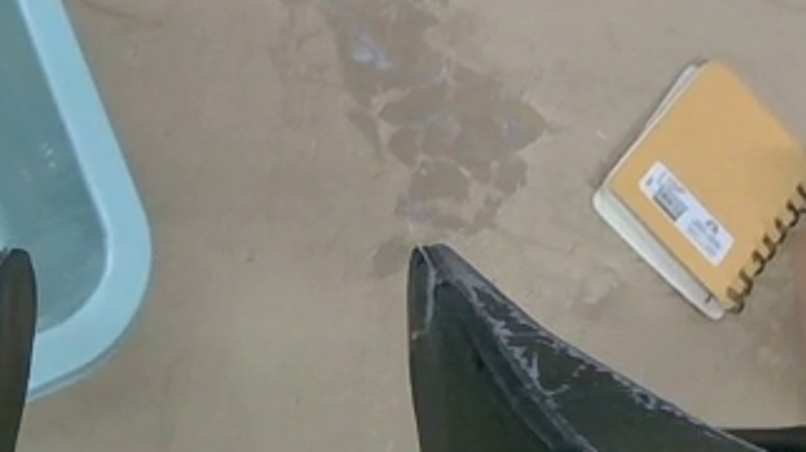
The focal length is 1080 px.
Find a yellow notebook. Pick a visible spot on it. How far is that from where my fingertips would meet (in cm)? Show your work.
Where the fingertips would meet: pixel (218, 270), depth ~ 14.8 cm
Yellow notebook: pixel (706, 192), depth ~ 50.1 cm
Forward = object depth - fingertip depth = 50.1 - 14.8 = 35.3 cm
Right of the fingertips ~ 20.9 cm
Down from the fingertips ~ 2.3 cm
Total distance = sqrt(forward**2 + right**2 + down**2) = sqrt(35.3**2 + 20.9**2 + 2.3**2) = 41.1 cm
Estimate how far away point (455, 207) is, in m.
0.466
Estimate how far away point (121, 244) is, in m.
0.261
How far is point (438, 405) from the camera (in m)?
0.123
